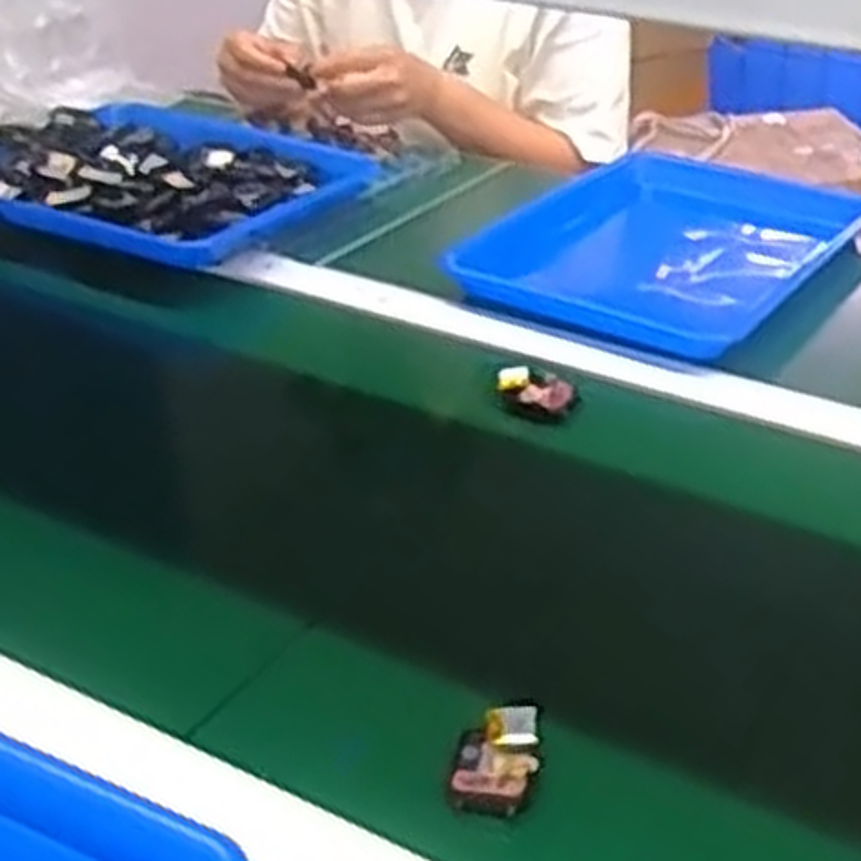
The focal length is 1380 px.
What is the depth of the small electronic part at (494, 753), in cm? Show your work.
Endpoints: (499, 705), (499, 817)
Physical span ≈ 5.0 cm
Span in the image = 817 - 705 = 112 px
Distance from the camera = focal length · physical span / span in the image = 1380 · 5.0 / 112 = 61.6 cm
